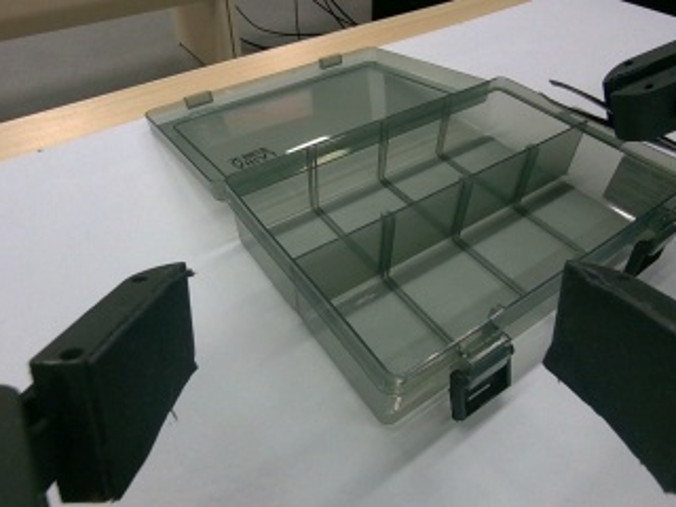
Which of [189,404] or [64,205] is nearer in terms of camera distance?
[189,404]

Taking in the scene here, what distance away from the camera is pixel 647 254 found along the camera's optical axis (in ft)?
0.703

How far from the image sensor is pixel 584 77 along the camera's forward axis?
1.282ft

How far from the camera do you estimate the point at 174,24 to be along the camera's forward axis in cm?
206.1

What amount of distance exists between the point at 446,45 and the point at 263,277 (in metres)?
0.324

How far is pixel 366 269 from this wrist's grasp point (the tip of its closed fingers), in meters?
0.103

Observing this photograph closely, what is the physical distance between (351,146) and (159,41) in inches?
87.25

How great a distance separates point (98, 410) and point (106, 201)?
235mm

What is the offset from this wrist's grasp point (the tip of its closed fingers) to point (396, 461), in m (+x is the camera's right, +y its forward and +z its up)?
(0.012, 0.055, -0.069)

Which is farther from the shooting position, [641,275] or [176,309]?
[641,275]

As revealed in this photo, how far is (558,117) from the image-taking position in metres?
0.269

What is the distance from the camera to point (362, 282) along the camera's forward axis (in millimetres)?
222

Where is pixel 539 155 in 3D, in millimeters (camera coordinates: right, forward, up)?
(110, 249, 54)

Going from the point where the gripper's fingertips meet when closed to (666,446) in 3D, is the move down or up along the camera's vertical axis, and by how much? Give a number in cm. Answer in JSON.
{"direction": "down", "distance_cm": 2.1}

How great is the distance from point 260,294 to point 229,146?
0.123 m

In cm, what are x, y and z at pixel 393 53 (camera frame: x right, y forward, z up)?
(4.8, 39.5, 17.2)

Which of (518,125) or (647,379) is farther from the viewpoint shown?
(518,125)

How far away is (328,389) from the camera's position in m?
0.189

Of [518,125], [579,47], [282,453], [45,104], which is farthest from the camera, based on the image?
[45,104]

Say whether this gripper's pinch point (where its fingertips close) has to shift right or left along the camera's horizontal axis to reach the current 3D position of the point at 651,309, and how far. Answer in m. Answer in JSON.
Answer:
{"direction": "right", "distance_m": 0.041}

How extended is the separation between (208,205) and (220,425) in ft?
0.441

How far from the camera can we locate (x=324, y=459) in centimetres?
16.9

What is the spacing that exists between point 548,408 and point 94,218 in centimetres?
25.0

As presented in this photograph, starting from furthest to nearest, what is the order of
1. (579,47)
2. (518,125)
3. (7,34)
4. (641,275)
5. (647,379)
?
(7,34) → (579,47) → (518,125) → (641,275) → (647,379)

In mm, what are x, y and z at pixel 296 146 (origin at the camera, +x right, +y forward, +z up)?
(-27, 304, 71)

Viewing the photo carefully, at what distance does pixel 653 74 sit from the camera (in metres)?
0.173

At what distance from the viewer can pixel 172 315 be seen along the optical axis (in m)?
0.088
